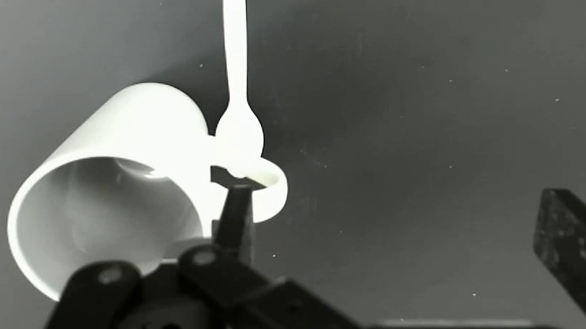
Query: What's the distance from my viewpoint to the spoon at pixel [236, 34] in centimeters?
Result: 32.7
Query: How far into the scene is point [499, 53], counting from the camera in centimeters?
Result: 34.8
Query: What's the camera depth reading for point [352, 292] in centimeters?
Result: 42.0
Query: Between point [395, 222] and point [398, 50], which is further from where the shot was taken?
Result: point [395, 222]
Query: Give me the range from the camera to point [345, 2]. (in centimeters)
Result: 32.5
Query: Range to point [262, 124] in centimeters?
Result: 35.3
Query: Could you tell me how far apart the spoon at pixel [236, 34] and point [357, 48] really are in centimeters?
Result: 7.7
Query: Give me the direct distance from point [352, 292] to point [262, 124]. (in centimeters)
Result: 15.9
